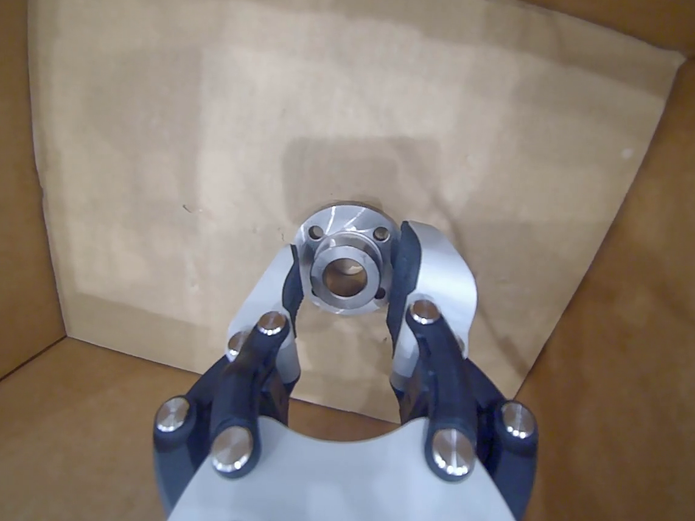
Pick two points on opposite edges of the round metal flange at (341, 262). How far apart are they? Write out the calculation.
True span: about 5.2 cm
Edge pixels: (334, 313), (351, 203)
Apparent span = sqrt((351 - 334)^2 + (313 - 203)^2) = 111 px
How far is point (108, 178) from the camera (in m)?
0.14
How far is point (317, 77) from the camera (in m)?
0.12
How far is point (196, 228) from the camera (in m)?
0.15
